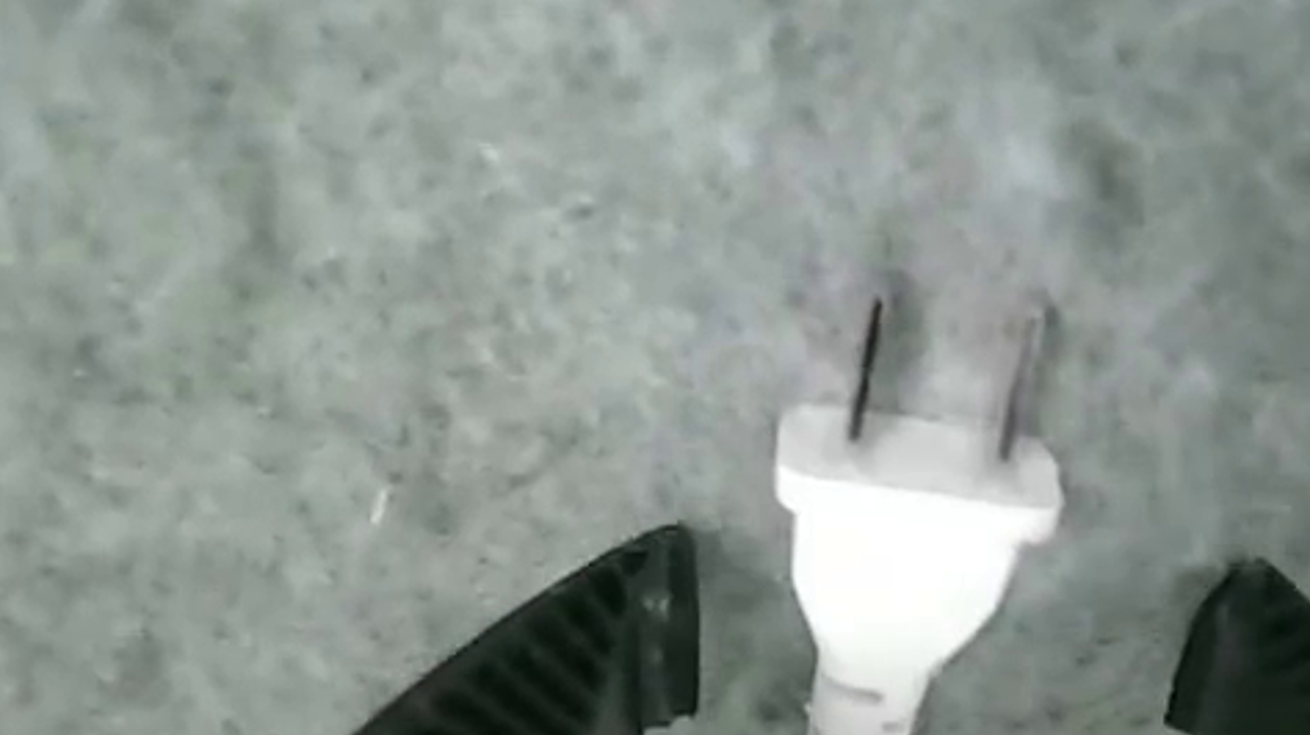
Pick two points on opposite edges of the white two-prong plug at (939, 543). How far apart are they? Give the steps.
Physical size ≈ 2.4 cm
Edges: (795, 558), (1051, 532)
Size in pixels = √((1051 - 795)² + (558 - 532)²) = 257 px
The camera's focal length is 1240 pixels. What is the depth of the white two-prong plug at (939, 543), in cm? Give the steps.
Depth = focal length · physical size / size in pixels = 1240 · 2.4 / 257 = 11.6 cm
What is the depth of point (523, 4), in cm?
10.2
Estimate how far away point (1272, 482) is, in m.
0.122
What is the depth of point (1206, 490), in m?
0.123
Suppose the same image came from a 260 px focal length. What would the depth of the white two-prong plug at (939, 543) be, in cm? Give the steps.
Depth = focal length · physical size / size in pixels = 260 · 2.4 / 257 = 2.4 cm
